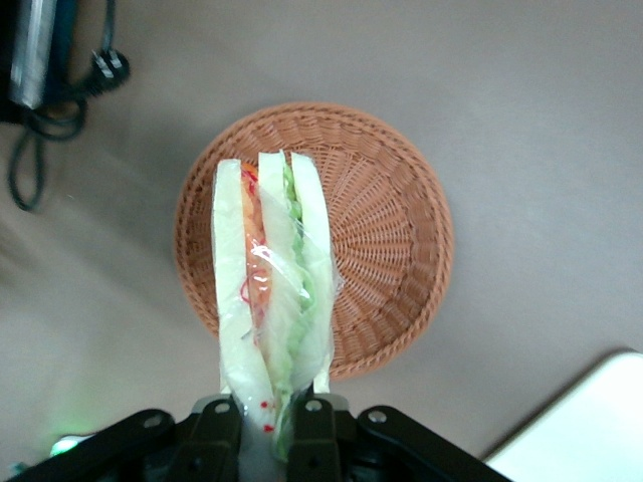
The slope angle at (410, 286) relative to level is 58°.
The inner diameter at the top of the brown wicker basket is 10.6 inches.
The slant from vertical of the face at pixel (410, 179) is 30°.
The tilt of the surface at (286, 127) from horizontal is 49°.
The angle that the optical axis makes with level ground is 77°.
